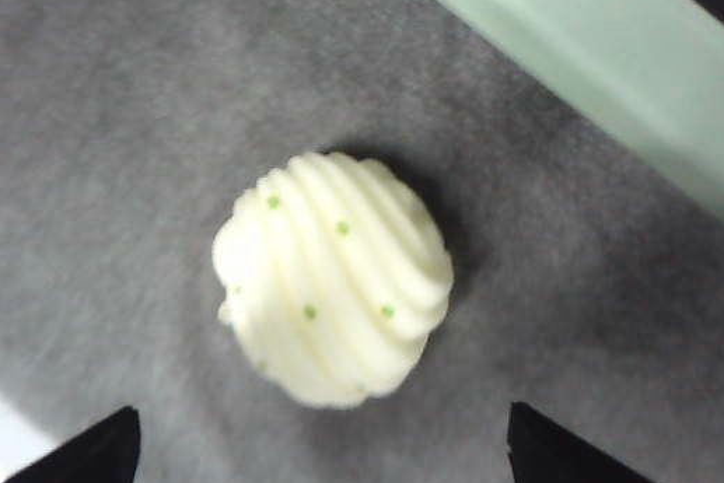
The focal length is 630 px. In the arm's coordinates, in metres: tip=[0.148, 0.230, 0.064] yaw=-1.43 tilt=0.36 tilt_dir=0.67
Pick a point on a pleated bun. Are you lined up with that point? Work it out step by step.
Pleated bun: at (333, 279)
Spot straight below the gripper: (341, 404)
Error right in the picture ≈ -0.001 m
Error up in the picture ≈ 0.028 m
Picture right, in the arm's axes = (cos(yaw), sin(yaw)) = (cos(-1.43), sin(-1.43)) = (0.140, -0.990)
Picture up, in the arm's axes = (-sin(yaw), cos(yaw)) = (0.990, 0.140)
Move = error right * picture right + error up * picture up = -0.001 * (0.140, -0.990) + 0.028 * (0.990, 0.140) = (0.028, 0.005) m
Goal = tip + move = (0.148, 0.230) + (0.028, 0.005) = (0.176, 0.235) m
Length of the move = sqrt(0.028^2 + 0.005^2) = 0.028 m
Lined up (within 0.02 m)? 0.028 >= 0.02, so no
